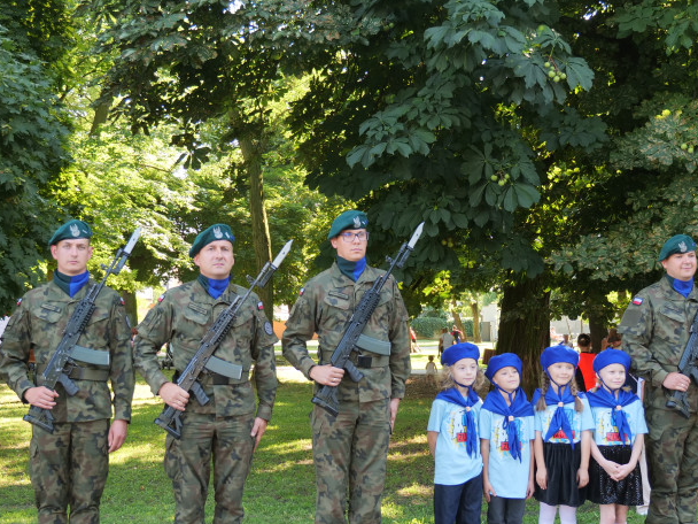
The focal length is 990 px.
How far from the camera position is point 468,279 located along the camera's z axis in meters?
12.1

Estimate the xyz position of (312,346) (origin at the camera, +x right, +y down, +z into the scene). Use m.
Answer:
(-2.06, 4.80, 56.04)

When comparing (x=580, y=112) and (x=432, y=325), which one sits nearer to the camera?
(x=580, y=112)

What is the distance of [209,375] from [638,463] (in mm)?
3129

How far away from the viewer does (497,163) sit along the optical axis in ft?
32.6

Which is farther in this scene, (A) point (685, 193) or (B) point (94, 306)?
(A) point (685, 193)

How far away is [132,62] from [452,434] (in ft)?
18.6

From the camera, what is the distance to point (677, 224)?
10.1 metres

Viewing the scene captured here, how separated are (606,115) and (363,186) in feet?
9.98

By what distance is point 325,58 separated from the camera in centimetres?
1139

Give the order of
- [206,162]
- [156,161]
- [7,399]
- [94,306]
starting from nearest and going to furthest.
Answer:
1. [94,306]
2. [206,162]
3. [7,399]
4. [156,161]

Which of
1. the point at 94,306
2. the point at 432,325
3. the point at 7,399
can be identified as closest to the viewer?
the point at 94,306

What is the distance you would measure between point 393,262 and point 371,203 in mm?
4871

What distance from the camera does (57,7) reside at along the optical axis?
14.7 metres

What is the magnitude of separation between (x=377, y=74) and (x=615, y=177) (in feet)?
10.2

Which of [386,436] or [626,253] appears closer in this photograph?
[386,436]

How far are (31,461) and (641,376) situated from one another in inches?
169

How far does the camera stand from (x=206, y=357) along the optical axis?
20.7 feet

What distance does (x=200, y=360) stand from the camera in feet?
20.7

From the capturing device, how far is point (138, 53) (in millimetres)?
10116

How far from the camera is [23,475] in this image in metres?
13.4

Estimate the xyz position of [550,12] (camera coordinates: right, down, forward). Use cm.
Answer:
(198, -246, 976)

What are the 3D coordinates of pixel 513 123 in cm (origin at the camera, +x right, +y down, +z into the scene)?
(176, -148, 1056)
